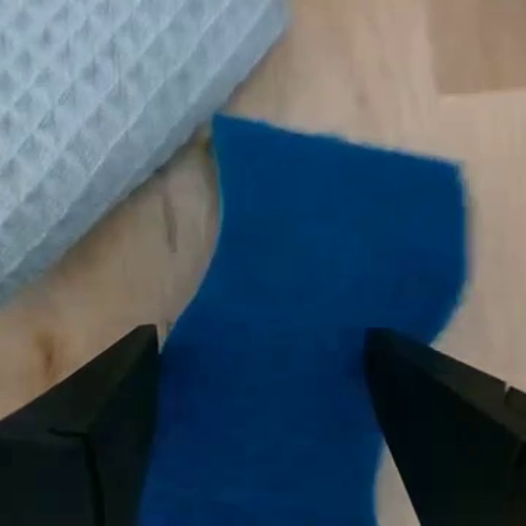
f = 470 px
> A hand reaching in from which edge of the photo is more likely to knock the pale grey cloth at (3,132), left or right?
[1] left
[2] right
1
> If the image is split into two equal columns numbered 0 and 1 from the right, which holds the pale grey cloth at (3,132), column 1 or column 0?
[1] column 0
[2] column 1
2
